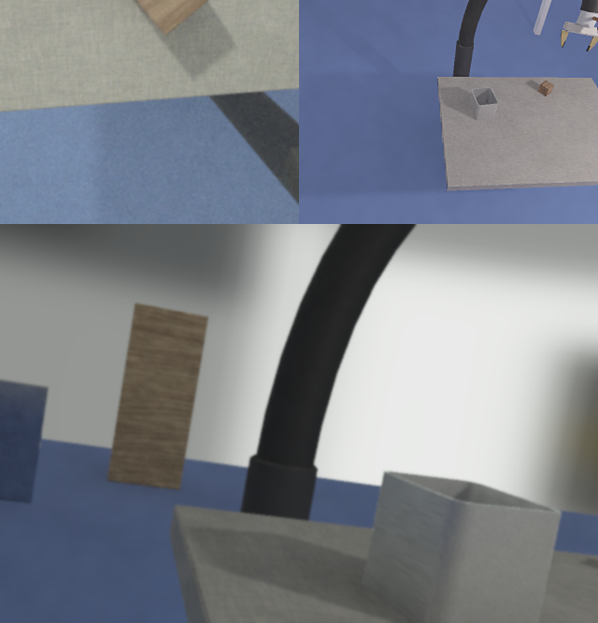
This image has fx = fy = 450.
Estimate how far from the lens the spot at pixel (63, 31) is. 34.0 centimetres.
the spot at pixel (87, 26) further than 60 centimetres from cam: Nope.
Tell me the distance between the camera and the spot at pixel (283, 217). 137.2 centimetres.
